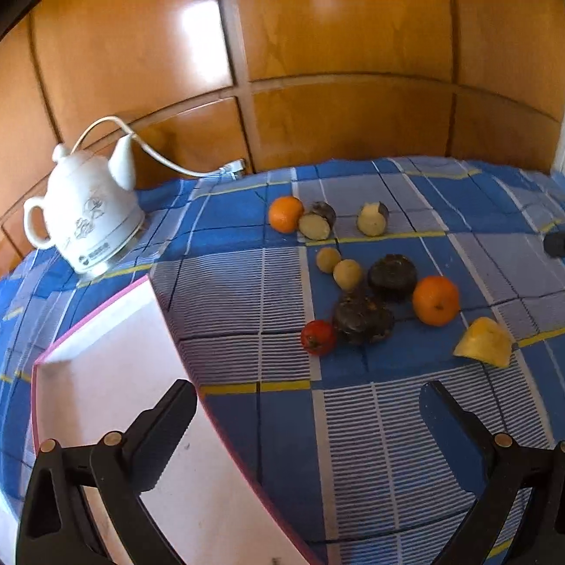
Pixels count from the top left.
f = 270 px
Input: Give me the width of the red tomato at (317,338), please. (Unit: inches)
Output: Maybe 1.0 inches.
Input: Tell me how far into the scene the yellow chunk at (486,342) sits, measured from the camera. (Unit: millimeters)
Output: About 158 millimeters.
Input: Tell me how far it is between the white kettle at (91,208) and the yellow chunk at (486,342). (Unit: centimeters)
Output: Looks like 44.1 centimeters.
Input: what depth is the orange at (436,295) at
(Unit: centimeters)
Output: Approximately 18.4 centimeters.
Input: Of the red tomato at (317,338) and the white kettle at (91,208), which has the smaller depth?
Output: It looks like the red tomato is nearer.
